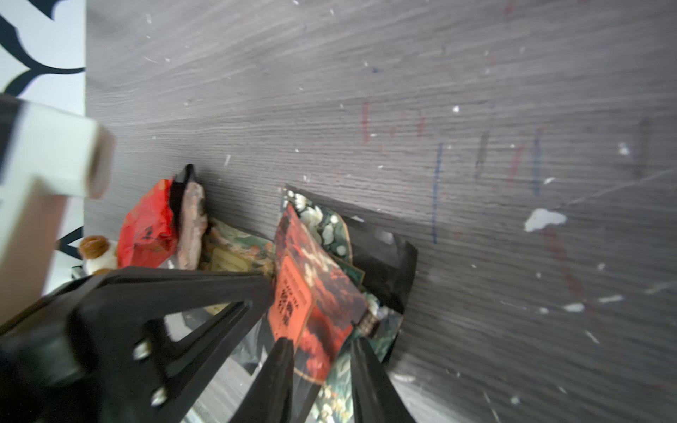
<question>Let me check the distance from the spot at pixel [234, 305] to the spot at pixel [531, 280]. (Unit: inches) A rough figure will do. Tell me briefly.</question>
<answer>5 inches or so.</answer>
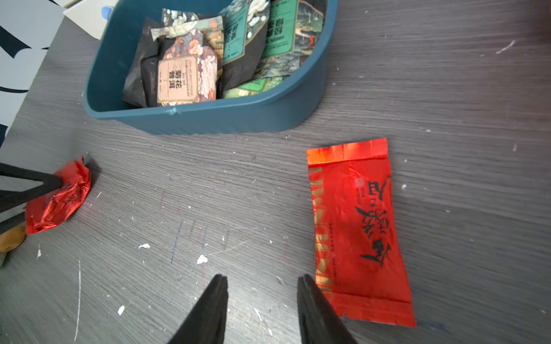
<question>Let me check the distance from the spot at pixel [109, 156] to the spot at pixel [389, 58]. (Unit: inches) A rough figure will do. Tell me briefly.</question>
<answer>13 inches or so.</answer>
